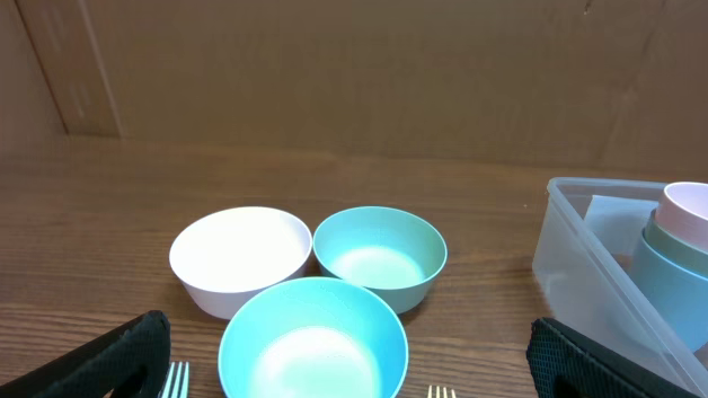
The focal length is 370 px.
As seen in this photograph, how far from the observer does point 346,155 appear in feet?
2.027

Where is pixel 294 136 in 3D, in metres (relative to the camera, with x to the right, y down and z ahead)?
(-0.099, -0.104, 0.617)

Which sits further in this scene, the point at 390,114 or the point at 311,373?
the point at 390,114

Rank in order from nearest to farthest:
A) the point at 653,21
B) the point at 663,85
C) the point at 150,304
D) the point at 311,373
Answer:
the point at 311,373, the point at 150,304, the point at 653,21, the point at 663,85

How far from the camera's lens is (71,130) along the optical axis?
64.0cm

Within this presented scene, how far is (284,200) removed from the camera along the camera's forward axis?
480mm

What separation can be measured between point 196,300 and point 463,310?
0.228m

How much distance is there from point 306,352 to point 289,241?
0.376 ft

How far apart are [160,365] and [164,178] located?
1.600 ft

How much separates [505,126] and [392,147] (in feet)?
0.597

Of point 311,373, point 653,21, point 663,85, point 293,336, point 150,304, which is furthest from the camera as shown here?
point 663,85

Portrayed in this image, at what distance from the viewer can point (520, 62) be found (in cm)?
53.4

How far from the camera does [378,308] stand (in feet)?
0.876

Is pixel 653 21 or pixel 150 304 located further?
pixel 653 21

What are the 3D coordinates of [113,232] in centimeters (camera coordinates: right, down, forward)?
(-26.7, 3.8, 40.3)

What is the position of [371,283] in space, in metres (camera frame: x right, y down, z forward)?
(0.017, 0.080, 0.347)

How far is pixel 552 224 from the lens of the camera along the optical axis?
1.077 feet

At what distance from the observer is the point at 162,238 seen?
15.70 inches

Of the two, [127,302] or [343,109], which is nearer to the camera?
[127,302]

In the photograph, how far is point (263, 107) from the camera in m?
0.594

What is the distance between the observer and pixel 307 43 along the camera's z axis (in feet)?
1.770

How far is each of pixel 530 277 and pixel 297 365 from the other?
247 millimetres

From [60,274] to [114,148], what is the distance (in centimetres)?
32.3
